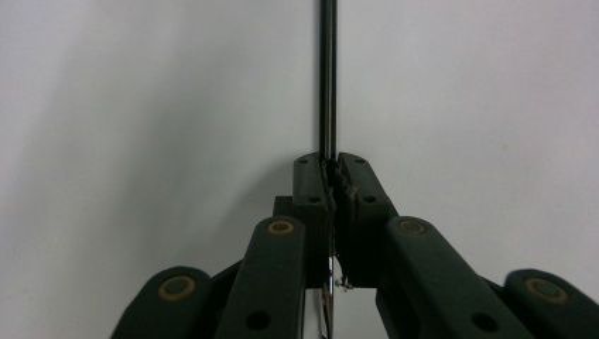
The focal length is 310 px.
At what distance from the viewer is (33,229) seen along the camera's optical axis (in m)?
0.11

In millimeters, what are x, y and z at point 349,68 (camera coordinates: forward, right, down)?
(104, 17, -34)

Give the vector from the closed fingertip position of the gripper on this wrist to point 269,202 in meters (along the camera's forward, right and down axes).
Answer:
(-0.006, -0.020, 0.004)

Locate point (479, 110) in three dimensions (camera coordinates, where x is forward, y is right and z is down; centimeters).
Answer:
(10.5, 6.2, -2.0)

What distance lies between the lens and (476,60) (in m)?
0.10

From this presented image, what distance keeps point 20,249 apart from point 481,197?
0.16 metres

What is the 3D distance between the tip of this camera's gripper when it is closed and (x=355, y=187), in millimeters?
36

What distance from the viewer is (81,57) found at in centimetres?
10.3

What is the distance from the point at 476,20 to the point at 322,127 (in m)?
0.06

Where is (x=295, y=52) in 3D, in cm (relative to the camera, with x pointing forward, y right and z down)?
(10.3, -0.1, -3.9)

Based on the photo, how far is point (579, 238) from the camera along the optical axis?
10.9 cm

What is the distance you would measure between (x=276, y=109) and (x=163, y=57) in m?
0.04

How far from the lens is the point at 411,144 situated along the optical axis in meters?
0.11

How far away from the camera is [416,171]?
0.11 m

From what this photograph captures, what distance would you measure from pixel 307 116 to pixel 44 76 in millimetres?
90

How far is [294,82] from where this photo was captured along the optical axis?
4.10 inches

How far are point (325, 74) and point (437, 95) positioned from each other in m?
0.04

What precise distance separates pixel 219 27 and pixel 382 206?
79mm

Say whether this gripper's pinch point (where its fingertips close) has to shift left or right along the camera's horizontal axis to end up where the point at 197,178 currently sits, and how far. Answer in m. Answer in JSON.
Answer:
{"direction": "left", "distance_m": 0.045}

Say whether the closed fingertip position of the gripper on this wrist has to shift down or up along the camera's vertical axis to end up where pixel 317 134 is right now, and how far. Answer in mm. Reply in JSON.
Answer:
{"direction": "up", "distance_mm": 19}

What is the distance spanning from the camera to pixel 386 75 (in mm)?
104

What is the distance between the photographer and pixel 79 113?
104mm
